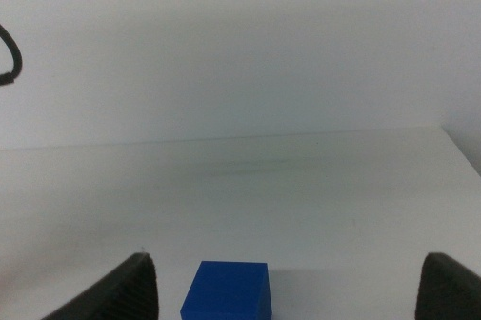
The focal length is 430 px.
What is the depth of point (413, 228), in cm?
41.3
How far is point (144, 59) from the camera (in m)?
0.590
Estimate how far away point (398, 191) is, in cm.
47.3
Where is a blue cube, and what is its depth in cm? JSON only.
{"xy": [225, 312], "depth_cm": 27.5}
